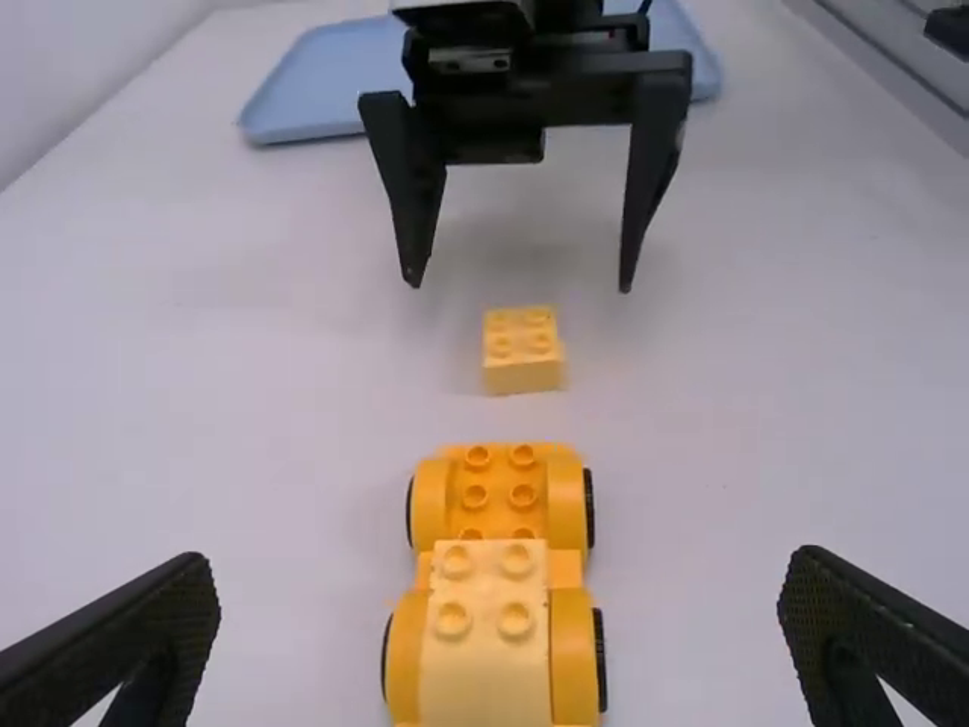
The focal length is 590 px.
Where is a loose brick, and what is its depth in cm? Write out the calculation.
Location: (521, 352)
Edge pixels: (518, 307), (525, 392)
Size in pixels = √((525 − 518)² + (392 − 307)²) = 85 px
Physical size ≈ 3.9 cm
Depth = focal length × physical size ÷ size in pixels = 590 × 3.9 ÷ 85 = 27.1 cm
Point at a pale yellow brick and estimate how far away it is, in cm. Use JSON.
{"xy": [485, 636], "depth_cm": 14.9}
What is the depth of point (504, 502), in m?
0.196
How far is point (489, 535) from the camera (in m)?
0.188
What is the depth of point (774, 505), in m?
0.208
